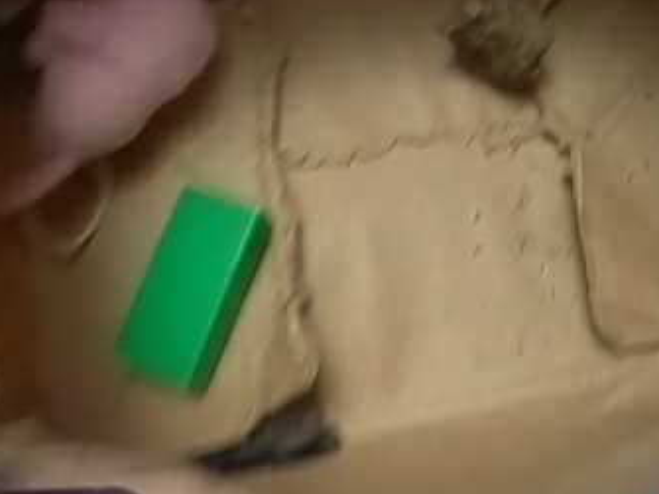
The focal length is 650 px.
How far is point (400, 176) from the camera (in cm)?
22.9
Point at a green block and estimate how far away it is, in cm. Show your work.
Pixel: (193, 288)
Edges: (151, 385), (233, 197)
Size in the image = sqrt((233 - 151)^2 + (385 - 197)^2) = 205 px
Physical size ≈ 6.8 cm
Depth = focal length * physical size / size in the image = 650 * 6.8 / 205 = 21.6 cm
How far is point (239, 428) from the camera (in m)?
0.215
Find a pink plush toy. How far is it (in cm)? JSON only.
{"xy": [115, 38], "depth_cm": 20.4}
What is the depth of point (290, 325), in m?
0.221
